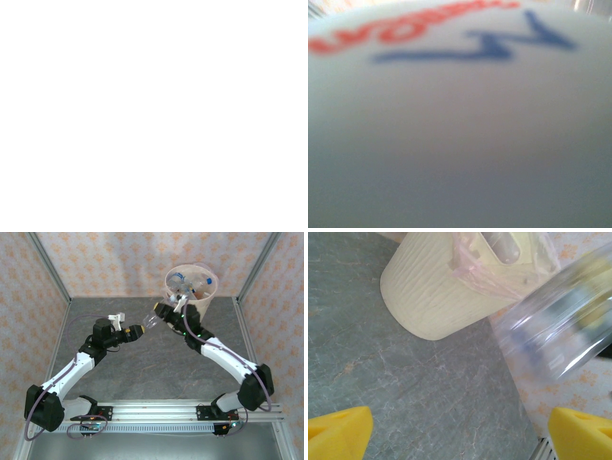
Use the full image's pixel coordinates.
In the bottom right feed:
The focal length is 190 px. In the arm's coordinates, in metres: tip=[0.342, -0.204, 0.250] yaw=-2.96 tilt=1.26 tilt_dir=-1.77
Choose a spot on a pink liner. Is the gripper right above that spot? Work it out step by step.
Pink liner: at (474, 270)
Where the gripper would land: (315, 454)
Gap right in the picture ≈ 0.056 m
Gap up in the picture ≈ 0.216 m
Picture right, in the arm's axes = (cos(yaw), sin(yaw)) = (cos(-2.96), sin(-2.96)) = (-0.984, -0.181)
Picture up, in the arm's axes = (-sin(yaw), cos(yaw)) = (0.181, -0.984)
Move = gap right × picture right + gap up × picture up = 0.056 × (-0.984, -0.181) + 0.216 × (0.181, -0.984) = (-0.016, -0.223) m
Goal = tip + move = (0.342, -0.204) + (-0.016, -0.223) = (0.326, -0.427) m
Length of the move = √((-0.016)² + (-0.223)²) = 0.224 m
Lined up (within 0.02 m)? 0.224 ≥ 0.02, so no
